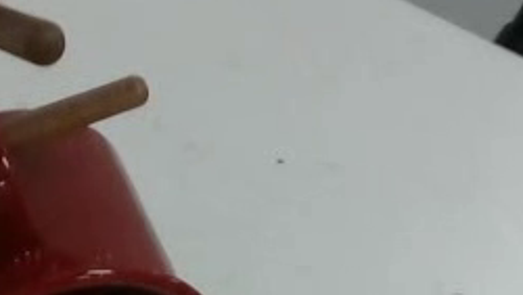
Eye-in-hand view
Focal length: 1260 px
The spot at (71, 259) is 12.8 cm above the tabletop.
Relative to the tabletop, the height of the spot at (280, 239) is 0.0 cm.
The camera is 38.4 cm above the tabletop.
